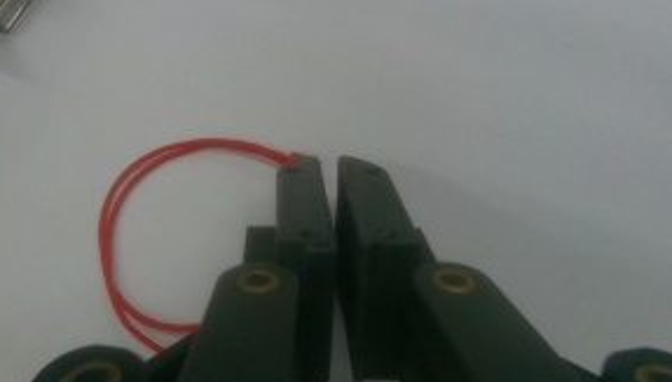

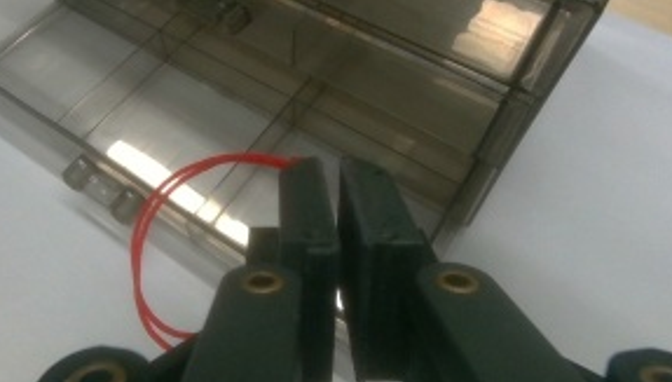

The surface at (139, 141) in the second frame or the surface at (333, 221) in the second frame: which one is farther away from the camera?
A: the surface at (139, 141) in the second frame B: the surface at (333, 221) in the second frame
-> A
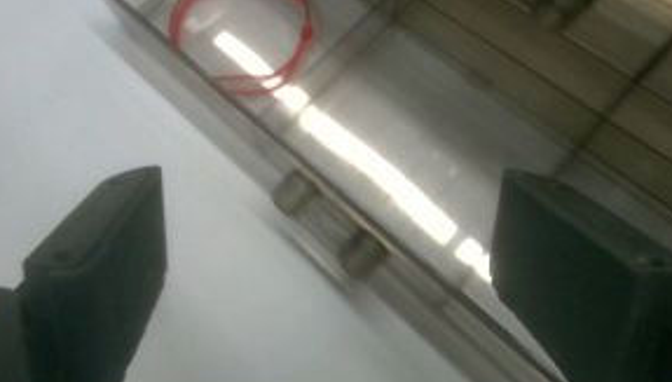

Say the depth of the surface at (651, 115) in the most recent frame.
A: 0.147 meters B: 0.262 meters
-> A
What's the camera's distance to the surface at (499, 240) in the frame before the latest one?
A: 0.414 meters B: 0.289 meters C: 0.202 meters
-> C
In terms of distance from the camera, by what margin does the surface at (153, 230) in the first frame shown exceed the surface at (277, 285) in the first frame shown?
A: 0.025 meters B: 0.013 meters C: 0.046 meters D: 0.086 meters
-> C
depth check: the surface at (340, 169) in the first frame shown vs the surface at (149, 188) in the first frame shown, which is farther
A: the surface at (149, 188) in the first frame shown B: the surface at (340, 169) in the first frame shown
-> A
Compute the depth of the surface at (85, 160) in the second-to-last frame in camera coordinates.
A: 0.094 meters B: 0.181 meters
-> B
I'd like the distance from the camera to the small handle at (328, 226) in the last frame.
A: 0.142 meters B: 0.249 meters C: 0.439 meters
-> A
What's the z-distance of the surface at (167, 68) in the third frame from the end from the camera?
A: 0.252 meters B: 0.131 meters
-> B
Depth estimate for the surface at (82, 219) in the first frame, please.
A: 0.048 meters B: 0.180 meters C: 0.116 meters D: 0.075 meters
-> C
